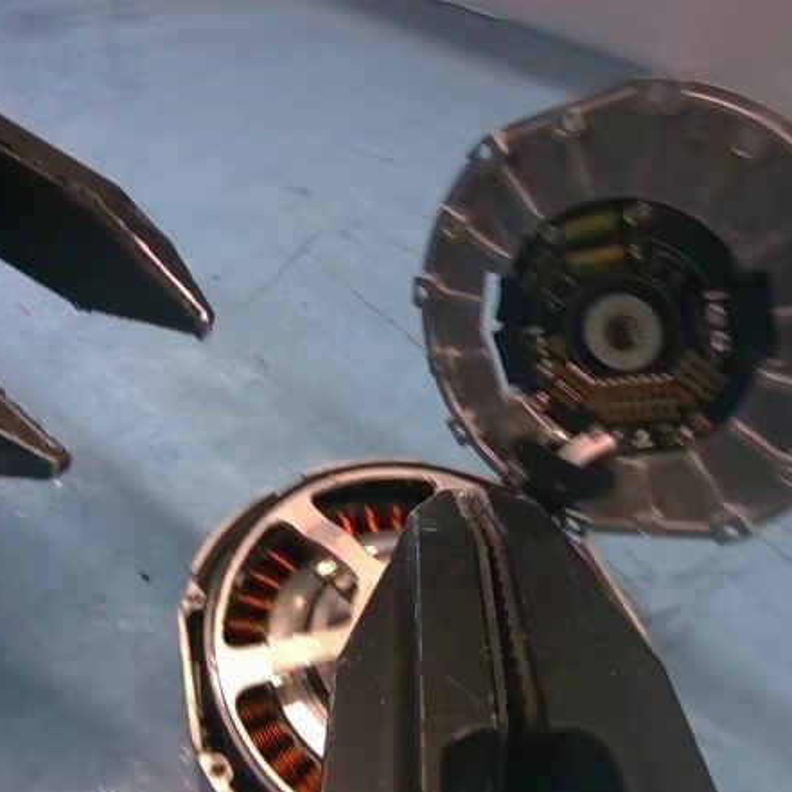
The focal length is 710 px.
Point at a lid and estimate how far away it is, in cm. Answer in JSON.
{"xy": [654, 297], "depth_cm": 13.3}
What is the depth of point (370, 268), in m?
0.300
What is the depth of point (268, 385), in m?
0.238
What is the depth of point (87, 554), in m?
0.179
